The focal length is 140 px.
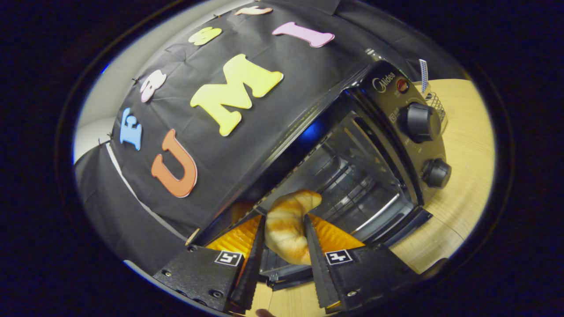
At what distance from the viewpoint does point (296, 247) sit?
0.097m

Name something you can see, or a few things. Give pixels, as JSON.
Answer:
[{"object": "open electric oven", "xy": [352, 176]}]

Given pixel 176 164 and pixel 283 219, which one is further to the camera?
pixel 176 164

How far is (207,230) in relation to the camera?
139 mm

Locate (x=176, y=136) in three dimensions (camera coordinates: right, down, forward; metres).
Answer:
(-0.477, -0.129, 0.484)

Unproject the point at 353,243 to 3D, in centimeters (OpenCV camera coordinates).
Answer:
(5.2, 6.8, 7.8)

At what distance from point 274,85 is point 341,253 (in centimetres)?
55.1

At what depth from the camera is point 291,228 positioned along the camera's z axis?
110 mm

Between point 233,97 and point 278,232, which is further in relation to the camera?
point 233,97

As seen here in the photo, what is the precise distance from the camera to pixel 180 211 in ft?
1.819

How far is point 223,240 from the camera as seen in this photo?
0.083m

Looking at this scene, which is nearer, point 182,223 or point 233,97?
point 233,97

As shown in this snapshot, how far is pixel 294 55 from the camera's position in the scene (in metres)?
0.411

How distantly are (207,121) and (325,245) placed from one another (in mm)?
581

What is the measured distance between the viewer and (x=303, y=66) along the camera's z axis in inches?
16.65

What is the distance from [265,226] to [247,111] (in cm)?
46.8

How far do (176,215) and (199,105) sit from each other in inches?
26.05

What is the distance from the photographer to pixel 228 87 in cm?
45.7
